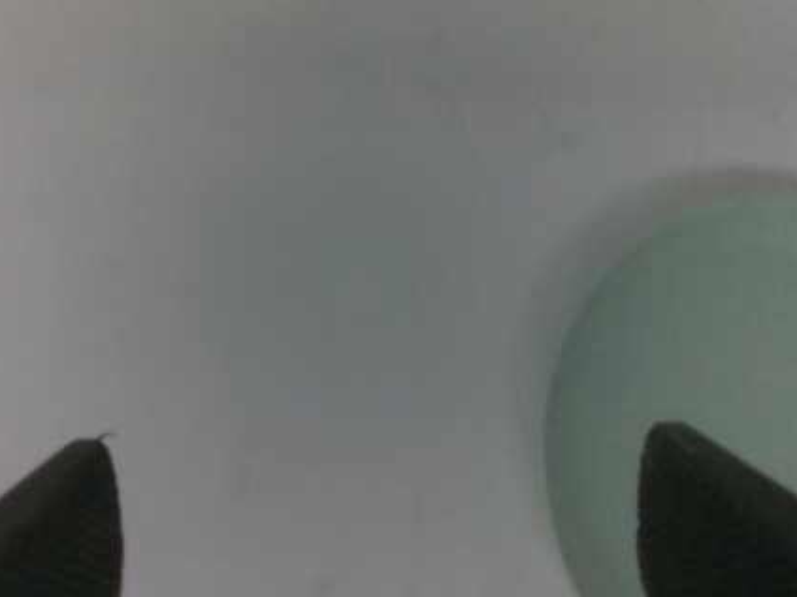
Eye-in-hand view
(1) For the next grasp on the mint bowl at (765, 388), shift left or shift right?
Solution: right
